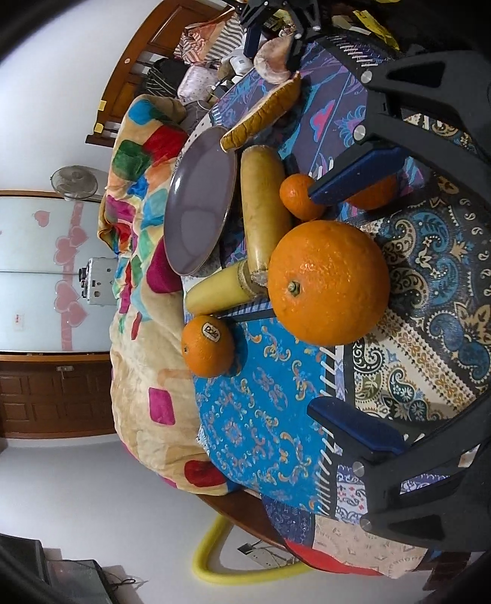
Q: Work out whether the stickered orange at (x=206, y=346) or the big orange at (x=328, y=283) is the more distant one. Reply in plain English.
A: Out of the stickered orange at (x=206, y=346) and the big orange at (x=328, y=283), the one further from the camera is the stickered orange.
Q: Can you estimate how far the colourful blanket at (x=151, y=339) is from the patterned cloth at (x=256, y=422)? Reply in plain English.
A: Measured in 3D, the distance from the patterned cloth at (x=256, y=422) to the colourful blanket at (x=151, y=339) is 38.8 cm.
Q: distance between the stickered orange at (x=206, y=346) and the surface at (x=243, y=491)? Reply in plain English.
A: The distance from the stickered orange at (x=206, y=346) to the surface at (x=243, y=491) is 55.5 cm.
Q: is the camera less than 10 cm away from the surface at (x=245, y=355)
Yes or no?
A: no
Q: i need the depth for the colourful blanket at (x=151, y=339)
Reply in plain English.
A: Looking through the camera, the colourful blanket at (x=151, y=339) is about 51.3 cm away.
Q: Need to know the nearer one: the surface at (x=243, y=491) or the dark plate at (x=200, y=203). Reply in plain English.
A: Checking the surface at (x=243, y=491) against the dark plate at (x=200, y=203), the one with less depth is the dark plate at (x=200, y=203).
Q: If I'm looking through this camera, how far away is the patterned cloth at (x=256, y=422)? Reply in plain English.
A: The camera's distance to the patterned cloth at (x=256, y=422) comes out to 20.3 cm.
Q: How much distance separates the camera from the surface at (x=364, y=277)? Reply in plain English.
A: The camera is separated from the surface at (x=364, y=277) by 8.7 cm.
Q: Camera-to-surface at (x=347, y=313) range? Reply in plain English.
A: The camera depth at the surface at (x=347, y=313) is 9.2 cm.
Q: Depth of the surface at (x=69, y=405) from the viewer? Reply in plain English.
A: The distance between the lens and the surface at (x=69, y=405) is 178.8 cm.
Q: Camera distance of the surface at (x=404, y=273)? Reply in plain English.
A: From the lens, the surface at (x=404, y=273) is about 10.3 cm away.
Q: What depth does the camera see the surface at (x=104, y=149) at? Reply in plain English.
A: The distance between the lens and the surface at (x=104, y=149) is 128.0 cm.
